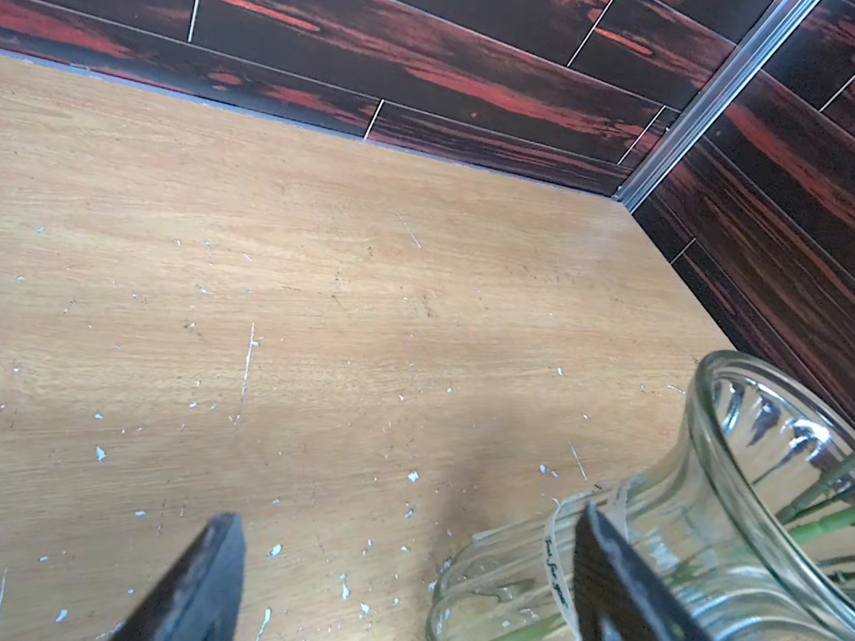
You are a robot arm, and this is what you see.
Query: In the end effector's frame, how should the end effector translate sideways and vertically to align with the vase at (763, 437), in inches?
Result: right by 5.6 inches, down by 2.6 inches
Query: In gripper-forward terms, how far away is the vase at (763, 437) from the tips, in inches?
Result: 3.3 inches
